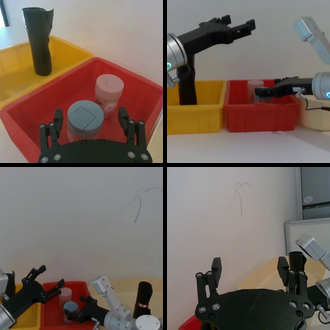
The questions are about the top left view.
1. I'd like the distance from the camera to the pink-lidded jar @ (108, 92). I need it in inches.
Roughly 8.5 in from the viewpoint.
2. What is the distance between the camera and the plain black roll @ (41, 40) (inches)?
About 11.8 in.
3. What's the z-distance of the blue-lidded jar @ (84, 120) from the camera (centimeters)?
About 16.9 cm from the camera.
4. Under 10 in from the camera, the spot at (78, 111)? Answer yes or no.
yes
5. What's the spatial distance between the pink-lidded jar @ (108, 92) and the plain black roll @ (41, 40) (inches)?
Approximately 7.5 in.
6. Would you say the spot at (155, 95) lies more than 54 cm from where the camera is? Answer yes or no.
no
